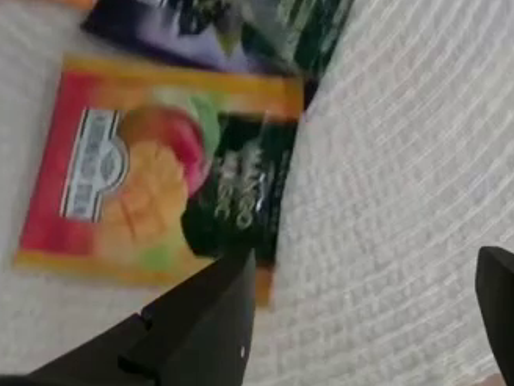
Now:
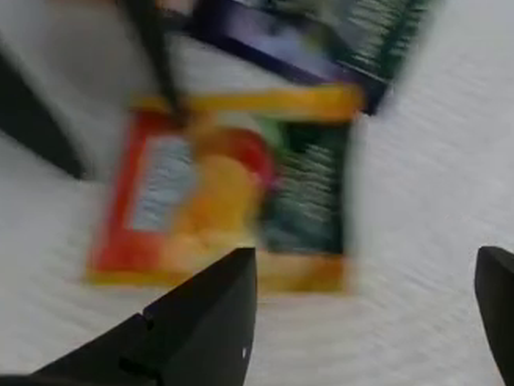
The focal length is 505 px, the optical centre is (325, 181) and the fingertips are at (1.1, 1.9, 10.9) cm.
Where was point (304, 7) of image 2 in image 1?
[221, 4]
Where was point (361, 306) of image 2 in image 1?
[290, 317]
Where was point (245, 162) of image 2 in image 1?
[179, 151]
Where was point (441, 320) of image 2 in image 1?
[367, 330]
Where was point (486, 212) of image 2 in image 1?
[414, 219]
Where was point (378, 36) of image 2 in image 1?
[299, 33]
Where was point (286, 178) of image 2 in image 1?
[220, 172]
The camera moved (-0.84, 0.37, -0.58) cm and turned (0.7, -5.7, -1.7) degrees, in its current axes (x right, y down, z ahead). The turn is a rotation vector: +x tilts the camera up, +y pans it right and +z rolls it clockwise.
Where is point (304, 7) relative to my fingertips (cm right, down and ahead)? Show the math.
Match in image 1: (221, 4)
Lens distortion: small
With the camera's turn undone = (221, 4) rotated by (-0.7, 5.7, 1.7) degrees = (278, 11)
Shift in x = 278 − 304 = -26 px
Pixels from centre = 278 − 325 = -47 px
Depth = (focal length × move right − pixels from centre × move ahead) / shift = (505 × (-0.84) − (-47) × (-0.58)) / (-26) = (-424.2 − 27.26) / (-26) = -451.46 / (-26) = 17.4 cm
Right of the camera = (x − centre x) × depth / focal length = (304 − 325) × 17.4 / 505 = -0.7 cm
Down from the camera = (y − centre y) × depth / focal length = (7 − 181) × 17.4 / 505 = -6.0 cm
Offset = (right, down, depth) − fingertips = (-0.7, -6.0, 17.4) − (1.1, 1.9, 10.9) = (-1.8, -7.9, 6.5) cm
Between the fingers? no
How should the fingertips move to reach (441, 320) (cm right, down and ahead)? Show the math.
Match in image 1: (367, 330)
Lens distortion: small
With the camera's turn undone = (367, 330) rotated by (-0.7, 5.7, 1.7) degrees = (414, 341)
Shift in x = 414 − 441 = -27 px
Pixels from centre = 414 − 325 = 89 px
Depth = (focal length × move right − pixels from centre × move ahead) / shift = (505 × (-0.84) − 89 × (-0.58)) / (-27) = (-424.2 − (-51.62)) / (-27) = -372.58 / (-27) = 13.8 cm
Right of the camera = (x − centre x) × depth / focal length = (441 − 325) × 13.8 / 505 = 3.2 cm
Down from the camera = (y − centre y) × depth / focal length = (320 − 181) × 13.8 / 505 = 3.8 cm
Offset = (right, down, depth) − fingertips = (3.2, 3.8, 13.8) − (1.1, 1.9, 10.9) = (2.1, 1.9, 2.9) cm
Between the fingers? no
